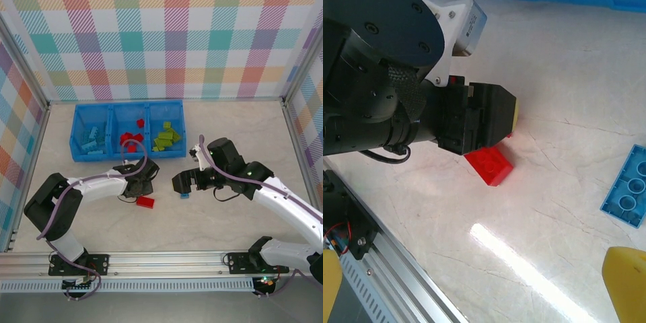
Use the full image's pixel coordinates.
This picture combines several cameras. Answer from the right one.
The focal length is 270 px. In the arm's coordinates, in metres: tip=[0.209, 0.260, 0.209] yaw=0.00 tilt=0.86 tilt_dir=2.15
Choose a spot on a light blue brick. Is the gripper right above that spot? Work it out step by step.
Light blue brick: pixel (638, 185)
Where the gripper would land: (580, 236)
Offset right in the picture ≈ 0.054 m
Offset up in the picture ≈ 0.043 m
Picture right, in the arm's axes = (cos(yaw), sin(yaw)) = (cos(0.00), sin(0.00)) = (1.000, 0.000)
Picture up, in the arm's axes = (-sin(yaw), cos(yaw)) = (0.000, 1.000)
Move = offset right * picture right + offset up * picture up = 0.054 * (1.000, 0.000) + 0.043 * (0.000, 1.000) = (0.054, 0.043) m
Target = tip + move = (0.209, 0.260) + (0.054, 0.043) = (0.263, 0.303) m
Distance to move = sqrt(0.054^2 + 0.043^2) = 0.069 m
Lined up (within 0.02 m)? 0.069 >= 0.02, so no
